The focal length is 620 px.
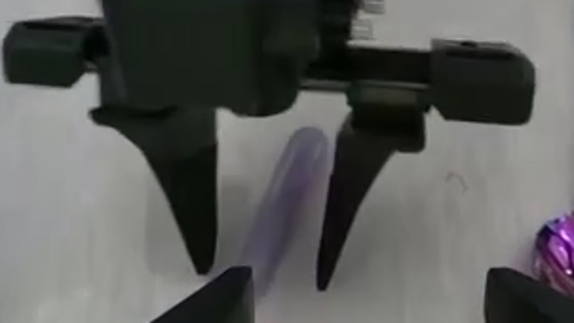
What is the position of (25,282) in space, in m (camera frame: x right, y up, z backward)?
(-0.111, -0.052, -0.264)

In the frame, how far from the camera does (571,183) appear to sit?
0.862 ft

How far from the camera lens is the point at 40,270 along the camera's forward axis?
266mm

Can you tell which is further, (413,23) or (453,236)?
(413,23)

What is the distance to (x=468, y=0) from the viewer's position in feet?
1.099

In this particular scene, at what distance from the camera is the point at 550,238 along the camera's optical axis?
235 millimetres

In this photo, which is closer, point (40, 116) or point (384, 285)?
point (384, 285)

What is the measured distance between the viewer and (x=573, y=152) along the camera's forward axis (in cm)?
27.2

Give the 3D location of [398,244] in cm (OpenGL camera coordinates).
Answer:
(4.7, -3.5, -25.5)

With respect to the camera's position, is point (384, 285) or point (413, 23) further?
point (413, 23)

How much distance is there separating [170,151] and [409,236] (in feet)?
0.346

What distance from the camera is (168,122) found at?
0.216 m

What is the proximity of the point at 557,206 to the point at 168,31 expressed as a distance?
0.184m

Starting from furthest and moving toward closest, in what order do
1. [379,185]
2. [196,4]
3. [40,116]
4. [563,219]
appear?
[40,116] > [379,185] > [563,219] > [196,4]

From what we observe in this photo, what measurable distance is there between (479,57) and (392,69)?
2.7cm

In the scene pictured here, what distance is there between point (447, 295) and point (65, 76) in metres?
0.162

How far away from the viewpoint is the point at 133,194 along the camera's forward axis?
28.5 cm

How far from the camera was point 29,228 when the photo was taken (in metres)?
0.280

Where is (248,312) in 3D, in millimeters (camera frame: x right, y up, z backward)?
(-6, -24, -97)

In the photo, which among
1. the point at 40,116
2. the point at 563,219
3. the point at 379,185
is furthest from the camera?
the point at 40,116

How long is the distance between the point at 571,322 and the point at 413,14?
27.5 centimetres

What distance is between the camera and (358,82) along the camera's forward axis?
19.9 centimetres

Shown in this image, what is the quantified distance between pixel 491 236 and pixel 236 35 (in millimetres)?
152
